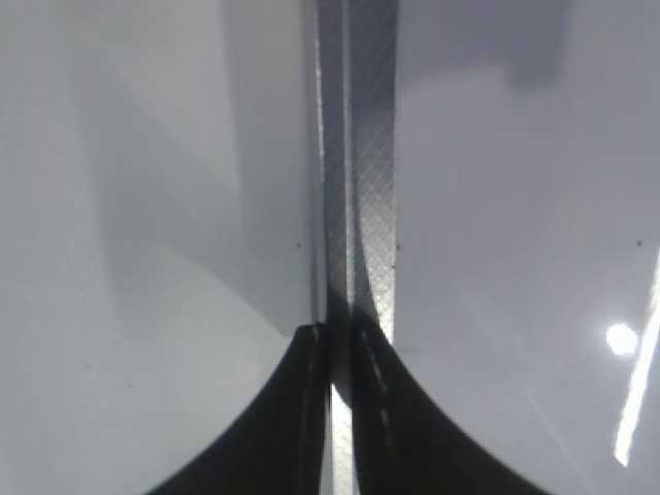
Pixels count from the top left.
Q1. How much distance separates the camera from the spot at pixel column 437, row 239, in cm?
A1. Its depth is about 10.7 cm.

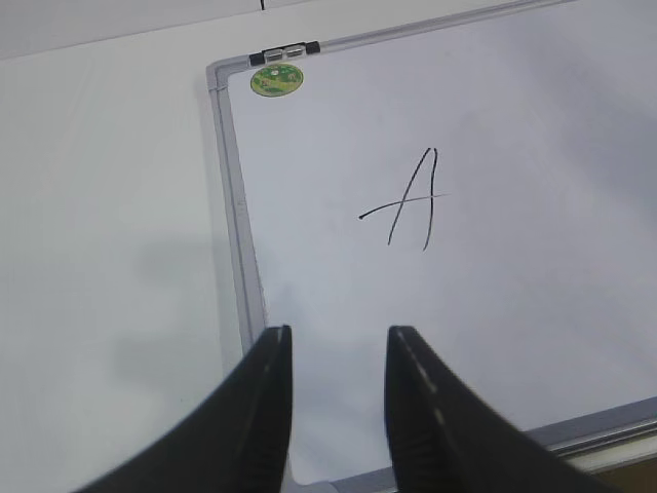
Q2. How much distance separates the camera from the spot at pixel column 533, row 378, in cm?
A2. Its depth is about 30.3 cm.

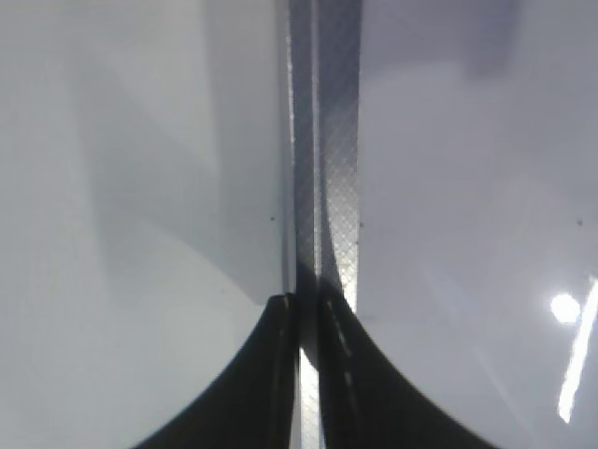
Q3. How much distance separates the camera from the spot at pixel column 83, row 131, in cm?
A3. Its depth is about 9.3 cm.

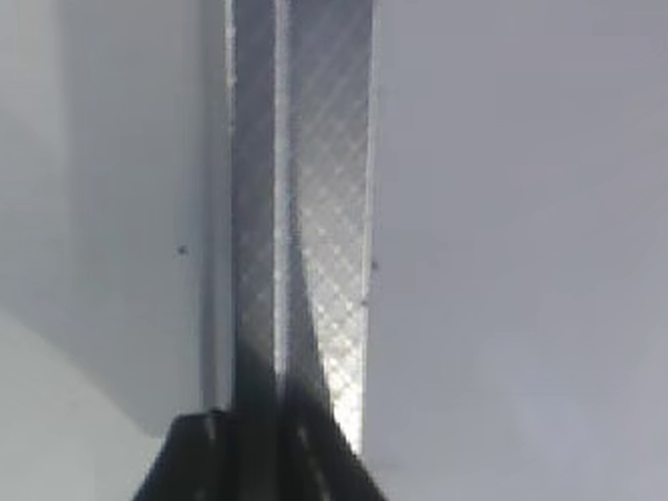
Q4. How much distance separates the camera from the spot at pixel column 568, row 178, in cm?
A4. Its depth is about 11.0 cm.

